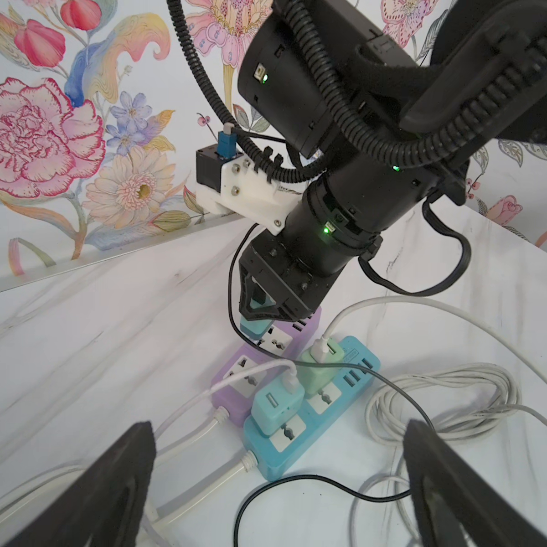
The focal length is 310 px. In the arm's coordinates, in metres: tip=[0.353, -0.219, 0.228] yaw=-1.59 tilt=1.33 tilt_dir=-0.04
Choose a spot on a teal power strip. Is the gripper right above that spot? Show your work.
Teal power strip: pixel (280, 449)
Where the gripper would land: below the picture
Offset right in the picture ≈ 0.016 m
Offset up in the picture ≈ 0.064 m
Picture right, in the arm's axes = (cos(yaw), sin(yaw)) = (cos(-1.59), sin(-1.59)) = (-0.019, -1.000)
Picture up, in the arm's axes = (-sin(yaw), cos(yaw)) = (1.000, -0.019)
Move = offset right * picture right + offset up * picture up = 0.016 * (-0.019, -1.000) + 0.064 * (1.000, -0.019) = (0.064, -0.017) m
Target = tip + move = (0.353, -0.219) + (0.064, -0.017) = (0.417, -0.236) m
Length of the move = sqrt(0.064^2 + (-0.017)^2) = 0.066 m
Lined up (within 0.02 m)? 0.066 >= 0.02, so no
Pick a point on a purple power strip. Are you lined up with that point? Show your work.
Purple power strip: pixel (286, 338)
Where the gripper would land: below the picture
Offset right in the picture ≈ 0.022 m
Offset up in the picture ≈ 0.167 m
Picture right, in the arm's axes = (cos(yaw), sin(yaw)) = (cos(-1.59), sin(-1.59)) = (-0.019, -1.000)
Picture up, in the arm's axes = (-sin(yaw), cos(yaw)) = (1.000, -0.019)
Move = offset right * picture right + offset up * picture up = 0.022 * (-0.019, -1.000) + 0.167 * (1.000, -0.019) = (0.167, -0.025) m
Target = tip + move = (0.353, -0.219) + (0.167, -0.025) = (0.520, -0.244) m
Length of the move = sqrt(0.167^2 + (-0.025)^2) = 0.169 m
Lined up (within 0.02 m)? 0.169 >= 0.02, so no
